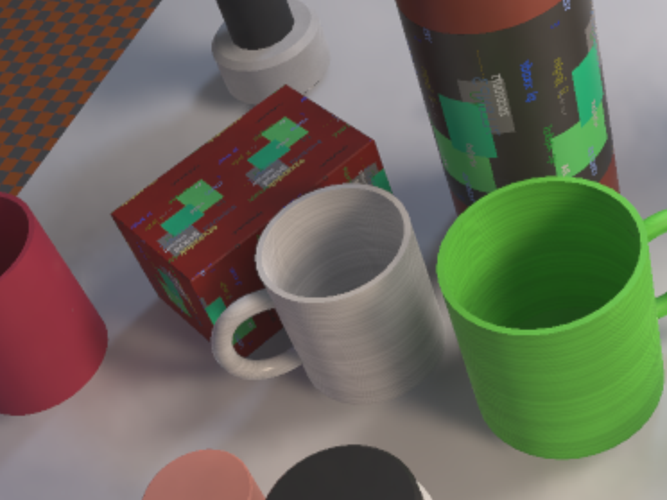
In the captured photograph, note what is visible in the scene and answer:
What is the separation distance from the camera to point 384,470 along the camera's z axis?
475 millimetres

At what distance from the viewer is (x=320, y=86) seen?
815 millimetres

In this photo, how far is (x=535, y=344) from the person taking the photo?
20.43 inches

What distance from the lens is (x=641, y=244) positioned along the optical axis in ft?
1.74

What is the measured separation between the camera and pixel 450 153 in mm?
627

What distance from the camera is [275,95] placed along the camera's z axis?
0.71m

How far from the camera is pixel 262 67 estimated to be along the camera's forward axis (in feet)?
2.59

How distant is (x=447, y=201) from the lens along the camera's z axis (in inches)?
28.14

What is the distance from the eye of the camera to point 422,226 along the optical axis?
70.7cm

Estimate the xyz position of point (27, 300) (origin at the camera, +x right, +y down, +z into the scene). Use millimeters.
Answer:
(-152, 26, 647)
